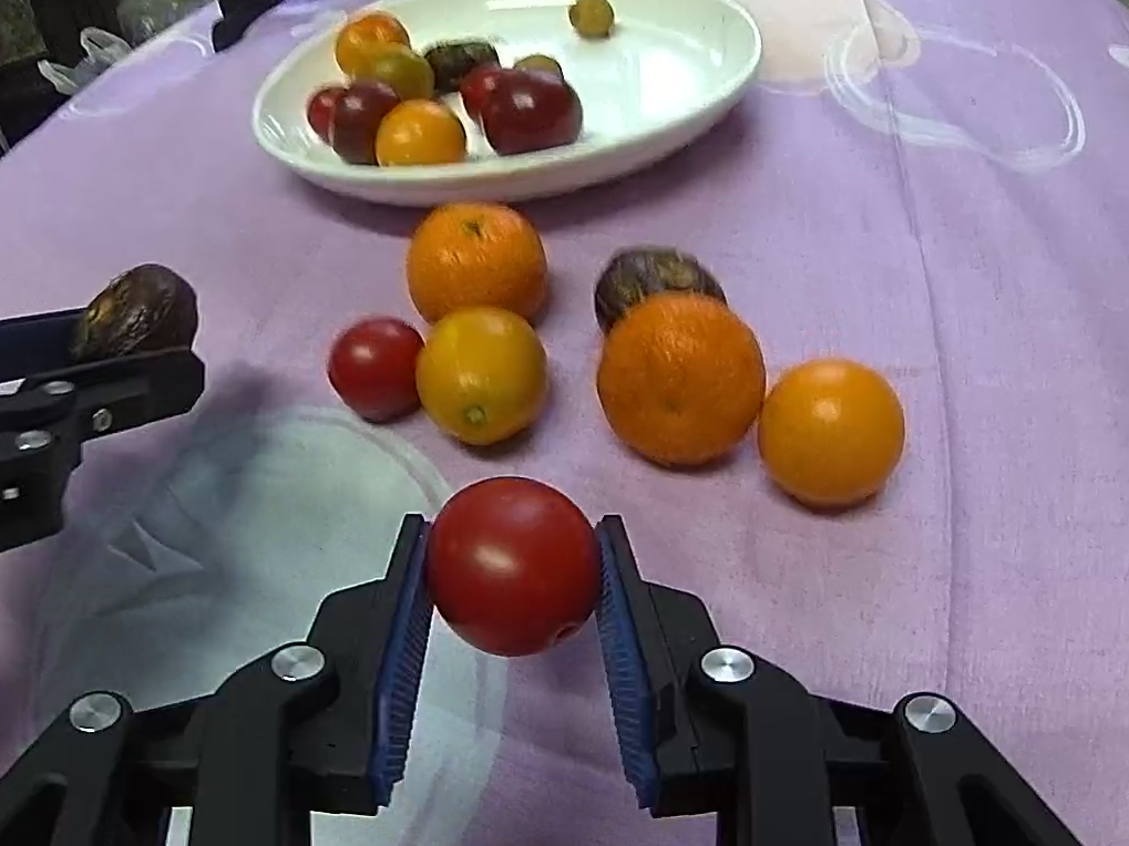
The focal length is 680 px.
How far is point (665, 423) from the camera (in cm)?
16.5
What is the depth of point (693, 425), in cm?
16.2
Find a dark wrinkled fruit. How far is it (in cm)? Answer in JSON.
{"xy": [144, 311], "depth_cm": 17.1}
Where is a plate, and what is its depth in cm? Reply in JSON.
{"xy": [679, 55], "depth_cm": 33.1}
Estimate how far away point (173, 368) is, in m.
0.17
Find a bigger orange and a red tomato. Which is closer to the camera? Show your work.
Bigger orange: pixel (679, 371), depth ≈ 16.1 cm
Red tomato: pixel (513, 550), depth ≈ 10.3 cm
Compare the depths: 10.3 < 16.1
Closer: red tomato
